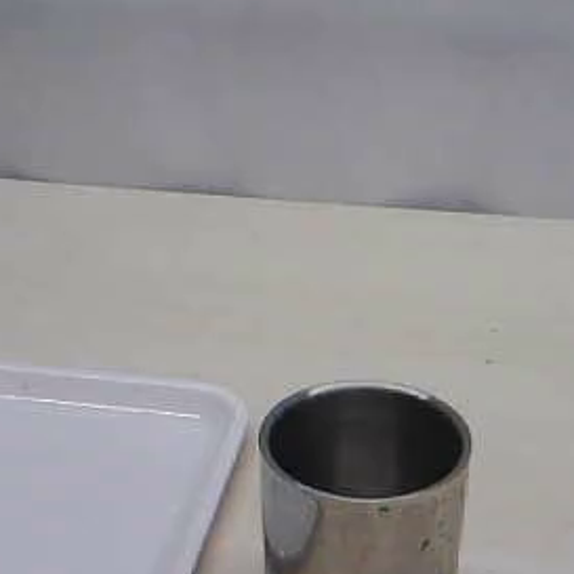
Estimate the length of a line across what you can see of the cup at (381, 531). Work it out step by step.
True span: about 6.5 cm
Edge pixels: (263, 531), (461, 531)
Apparent span = 461 - 263 = 198 px
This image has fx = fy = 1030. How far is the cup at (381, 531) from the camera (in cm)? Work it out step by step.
Depth = focal length * true span / apparent span = 1030 * 6.5 / 198 = 33.8 cm
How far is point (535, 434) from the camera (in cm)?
48.2
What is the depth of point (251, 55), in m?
0.63
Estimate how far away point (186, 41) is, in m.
0.63
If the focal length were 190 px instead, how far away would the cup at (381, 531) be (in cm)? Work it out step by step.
Depth = focal length * true span / apparent span = 190 * 6.5 / 198 = 6.2 cm
